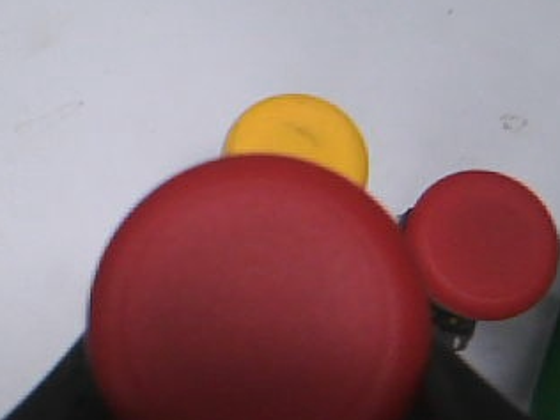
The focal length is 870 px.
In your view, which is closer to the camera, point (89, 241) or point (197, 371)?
point (197, 371)

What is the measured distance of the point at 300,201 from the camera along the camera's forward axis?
0.332 ft

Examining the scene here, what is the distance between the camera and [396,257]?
0.10m

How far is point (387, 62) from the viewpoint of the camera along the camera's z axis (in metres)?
0.31

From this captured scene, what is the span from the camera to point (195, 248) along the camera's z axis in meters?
0.10

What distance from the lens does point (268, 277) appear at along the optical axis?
3.84 inches

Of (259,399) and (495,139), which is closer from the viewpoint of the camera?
(259,399)

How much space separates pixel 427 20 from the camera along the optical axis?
0.32 m

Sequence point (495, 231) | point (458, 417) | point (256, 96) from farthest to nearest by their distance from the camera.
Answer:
point (256, 96), point (495, 231), point (458, 417)

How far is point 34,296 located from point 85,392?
188 mm

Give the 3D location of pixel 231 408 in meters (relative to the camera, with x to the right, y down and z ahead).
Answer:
(-0.005, 0.021, 0.094)

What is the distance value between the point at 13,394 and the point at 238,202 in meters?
0.20

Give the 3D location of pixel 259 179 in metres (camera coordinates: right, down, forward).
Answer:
(-0.002, -0.004, 0.103)

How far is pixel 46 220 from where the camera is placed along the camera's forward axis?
0.29 metres

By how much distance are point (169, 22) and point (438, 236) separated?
14.2 cm

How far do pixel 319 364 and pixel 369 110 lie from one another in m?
0.22

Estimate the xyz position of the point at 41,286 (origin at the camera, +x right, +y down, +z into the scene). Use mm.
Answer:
(-77, 25, 281)

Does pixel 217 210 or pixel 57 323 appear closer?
pixel 217 210

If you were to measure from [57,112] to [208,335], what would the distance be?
0.715 ft

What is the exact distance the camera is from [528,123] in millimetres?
312

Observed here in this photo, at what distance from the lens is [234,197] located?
10.1cm

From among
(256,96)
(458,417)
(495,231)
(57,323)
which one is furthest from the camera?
(256,96)
